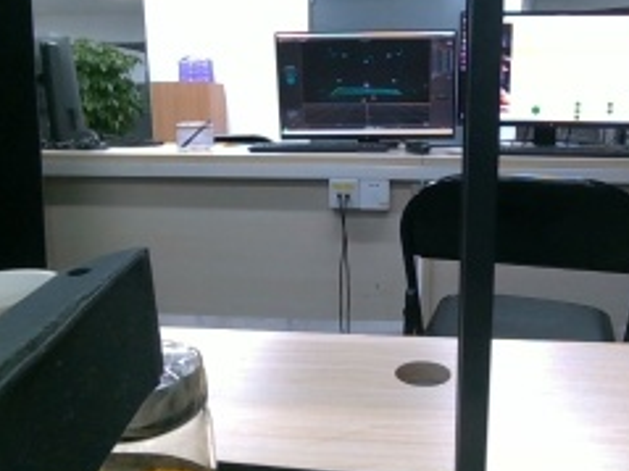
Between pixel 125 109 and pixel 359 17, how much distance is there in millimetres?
1931

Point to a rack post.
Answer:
(477,243)

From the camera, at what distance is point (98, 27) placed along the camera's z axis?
4747mm

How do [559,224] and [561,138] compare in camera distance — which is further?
[561,138]

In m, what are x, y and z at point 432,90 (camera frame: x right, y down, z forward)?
(0.408, -0.495, 1.927)

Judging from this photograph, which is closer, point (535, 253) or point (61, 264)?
point (535, 253)

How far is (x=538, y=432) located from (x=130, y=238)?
1.628m

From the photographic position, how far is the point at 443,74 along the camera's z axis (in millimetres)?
1910

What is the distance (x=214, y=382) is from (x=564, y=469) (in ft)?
1.022

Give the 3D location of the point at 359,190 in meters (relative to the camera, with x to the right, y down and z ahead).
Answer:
(0.138, -0.133, 1.706)

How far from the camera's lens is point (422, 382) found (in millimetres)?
519

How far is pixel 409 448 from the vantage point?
0.419m

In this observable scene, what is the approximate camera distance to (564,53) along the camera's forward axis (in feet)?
5.676

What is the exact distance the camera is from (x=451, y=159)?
64.79 inches

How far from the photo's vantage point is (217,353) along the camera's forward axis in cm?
61.1

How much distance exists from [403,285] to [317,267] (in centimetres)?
27.1

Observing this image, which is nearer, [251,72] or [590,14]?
[590,14]

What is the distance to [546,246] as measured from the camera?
1.027 m

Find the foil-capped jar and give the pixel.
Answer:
(153,469)
